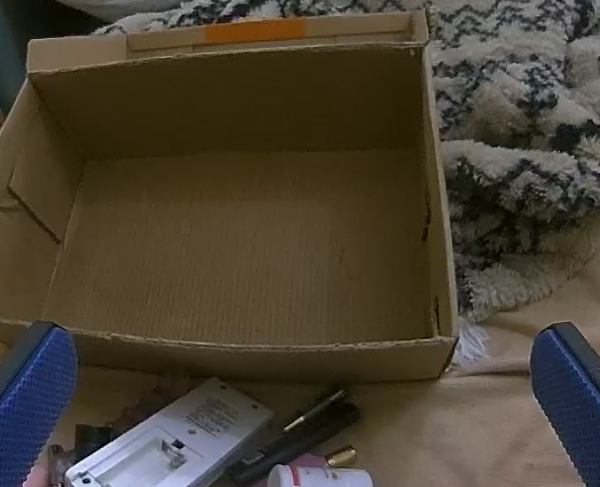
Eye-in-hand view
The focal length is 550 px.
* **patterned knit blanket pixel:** (525,90)
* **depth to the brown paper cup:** can't see any brown paper cup
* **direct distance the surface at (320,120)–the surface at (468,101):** 11.3 cm
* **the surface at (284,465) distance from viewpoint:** 27.8 cm
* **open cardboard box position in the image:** (224,197)
